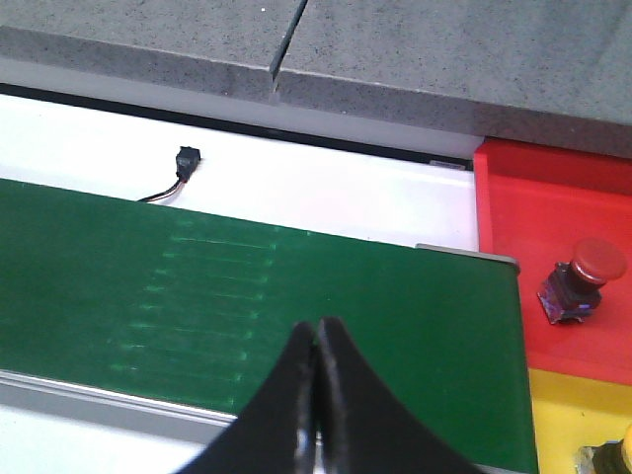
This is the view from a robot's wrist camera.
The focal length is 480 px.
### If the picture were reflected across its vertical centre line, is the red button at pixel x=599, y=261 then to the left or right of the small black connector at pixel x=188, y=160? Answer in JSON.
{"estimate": "left"}

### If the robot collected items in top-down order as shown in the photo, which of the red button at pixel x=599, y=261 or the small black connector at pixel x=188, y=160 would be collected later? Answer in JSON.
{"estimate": "the red button"}

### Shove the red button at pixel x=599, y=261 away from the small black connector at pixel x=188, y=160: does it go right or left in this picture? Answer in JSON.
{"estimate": "right"}

